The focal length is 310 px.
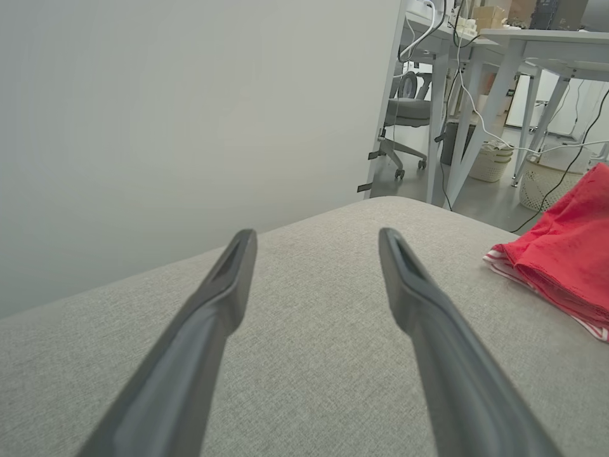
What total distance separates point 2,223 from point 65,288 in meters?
0.14

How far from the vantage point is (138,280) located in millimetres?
332

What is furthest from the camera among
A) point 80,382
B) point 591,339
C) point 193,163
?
point 193,163

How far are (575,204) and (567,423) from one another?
0.29 meters

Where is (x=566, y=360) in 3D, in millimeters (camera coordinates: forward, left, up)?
(275, -238, -120)

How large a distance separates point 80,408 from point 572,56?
179.3cm

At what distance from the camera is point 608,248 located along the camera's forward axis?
356 millimetres

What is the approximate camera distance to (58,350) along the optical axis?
0.23 metres

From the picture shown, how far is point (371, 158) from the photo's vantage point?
0.88 meters

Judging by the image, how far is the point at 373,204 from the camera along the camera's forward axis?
585 mm

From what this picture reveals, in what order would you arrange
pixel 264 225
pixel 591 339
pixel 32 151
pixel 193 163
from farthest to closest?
pixel 264 225, pixel 193 163, pixel 32 151, pixel 591 339

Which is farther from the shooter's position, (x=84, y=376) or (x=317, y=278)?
(x=317, y=278)

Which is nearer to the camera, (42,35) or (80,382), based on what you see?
(80,382)

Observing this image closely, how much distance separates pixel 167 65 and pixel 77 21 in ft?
0.39

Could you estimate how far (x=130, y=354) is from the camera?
233 mm

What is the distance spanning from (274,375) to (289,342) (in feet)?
0.11

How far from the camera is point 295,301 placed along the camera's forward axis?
0.991ft

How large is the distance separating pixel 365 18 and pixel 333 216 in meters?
0.48

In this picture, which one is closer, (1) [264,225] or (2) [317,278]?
(2) [317,278]

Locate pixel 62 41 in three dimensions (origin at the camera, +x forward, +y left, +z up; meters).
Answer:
(0.365, 0.304, 0.234)

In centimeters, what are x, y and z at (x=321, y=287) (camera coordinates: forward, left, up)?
(32.6, -1.8, -6.1)

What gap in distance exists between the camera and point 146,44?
425 mm

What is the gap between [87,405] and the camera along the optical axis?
19.4 cm
